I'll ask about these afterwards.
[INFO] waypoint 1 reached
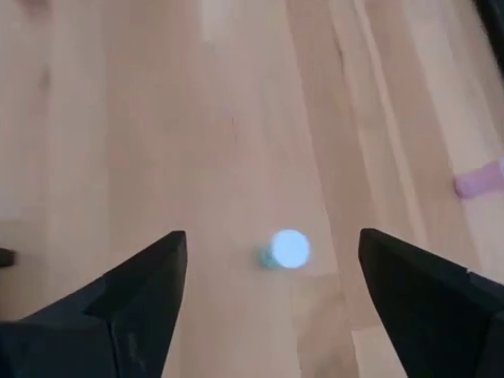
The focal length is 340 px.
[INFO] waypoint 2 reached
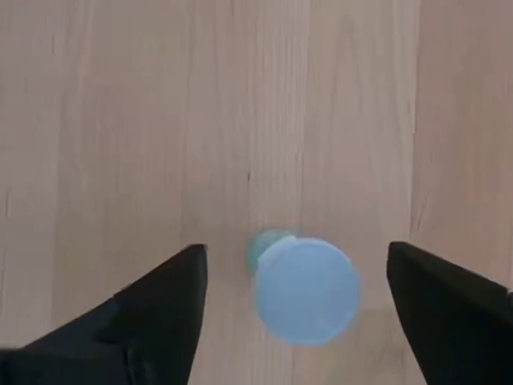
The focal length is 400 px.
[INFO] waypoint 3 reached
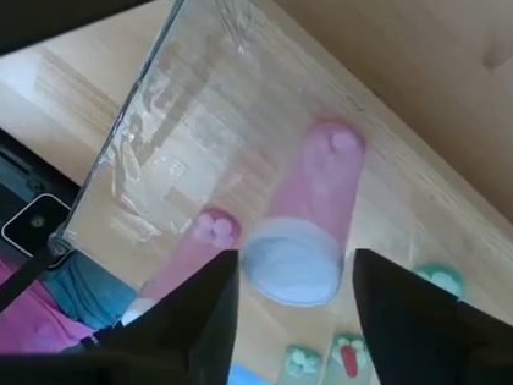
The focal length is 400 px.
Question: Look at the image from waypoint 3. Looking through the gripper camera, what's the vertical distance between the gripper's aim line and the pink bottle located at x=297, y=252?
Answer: up: 0.005 metres

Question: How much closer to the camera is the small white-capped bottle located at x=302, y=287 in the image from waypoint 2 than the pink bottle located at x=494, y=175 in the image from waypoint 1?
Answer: 0.200 metres

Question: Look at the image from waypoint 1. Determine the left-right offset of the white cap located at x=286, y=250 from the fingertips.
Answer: right: 0.016 metres

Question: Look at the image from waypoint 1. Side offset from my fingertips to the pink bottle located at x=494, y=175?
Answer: right: 0.206 metres

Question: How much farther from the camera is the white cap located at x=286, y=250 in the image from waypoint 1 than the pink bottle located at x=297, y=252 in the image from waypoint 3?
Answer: 0.130 metres

